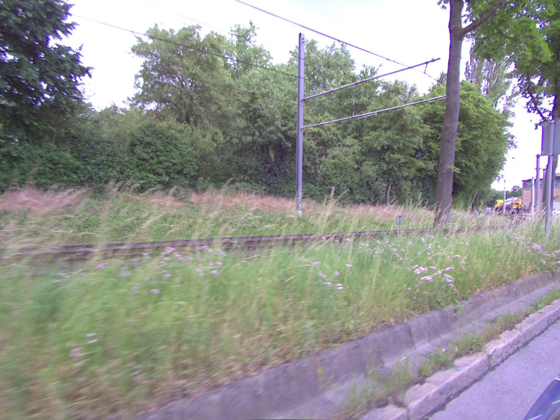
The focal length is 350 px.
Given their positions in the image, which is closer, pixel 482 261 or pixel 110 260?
pixel 482 261

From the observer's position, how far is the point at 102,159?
15.5m

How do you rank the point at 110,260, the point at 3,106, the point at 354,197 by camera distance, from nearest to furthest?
1. the point at 110,260
2. the point at 3,106
3. the point at 354,197

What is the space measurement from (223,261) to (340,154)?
1756 cm

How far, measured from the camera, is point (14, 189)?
1358 centimetres

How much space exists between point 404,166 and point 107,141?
72.2ft

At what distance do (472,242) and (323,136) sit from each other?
20.4 m

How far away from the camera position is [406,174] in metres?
30.7

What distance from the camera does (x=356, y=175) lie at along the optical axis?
26.4 meters

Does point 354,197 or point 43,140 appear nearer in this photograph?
point 43,140

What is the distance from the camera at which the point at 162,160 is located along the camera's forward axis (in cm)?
1717

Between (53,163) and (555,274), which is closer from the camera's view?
(555,274)

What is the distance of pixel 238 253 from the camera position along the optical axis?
1109 cm

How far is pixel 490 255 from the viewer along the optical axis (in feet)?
18.5

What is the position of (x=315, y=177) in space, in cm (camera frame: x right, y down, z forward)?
(249, -222, 2451)

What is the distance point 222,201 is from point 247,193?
3144 mm

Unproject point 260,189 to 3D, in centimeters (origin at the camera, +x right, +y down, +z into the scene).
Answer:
(-123, -126, 2182)

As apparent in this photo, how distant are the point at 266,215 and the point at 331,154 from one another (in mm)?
8950

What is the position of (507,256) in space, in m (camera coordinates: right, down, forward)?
(3.73, 0.73, 5.61)

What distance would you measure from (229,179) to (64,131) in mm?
9743

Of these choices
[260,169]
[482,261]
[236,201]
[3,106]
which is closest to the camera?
[482,261]

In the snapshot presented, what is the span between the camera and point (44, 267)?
8.15m

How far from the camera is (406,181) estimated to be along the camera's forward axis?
101 ft
